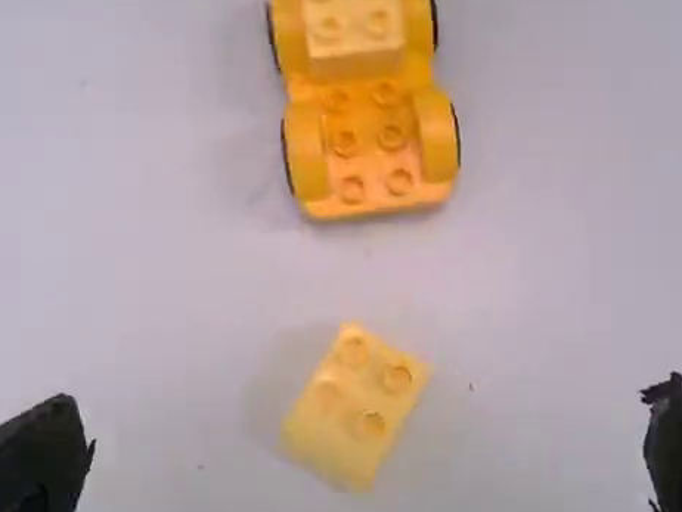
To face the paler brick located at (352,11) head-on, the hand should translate 0.00 m left and 0.05 m up.
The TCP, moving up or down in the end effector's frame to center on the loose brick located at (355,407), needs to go 0.06 m down.
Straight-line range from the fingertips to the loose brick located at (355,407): 0.09 m.
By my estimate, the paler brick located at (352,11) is 0.19 m from the camera.
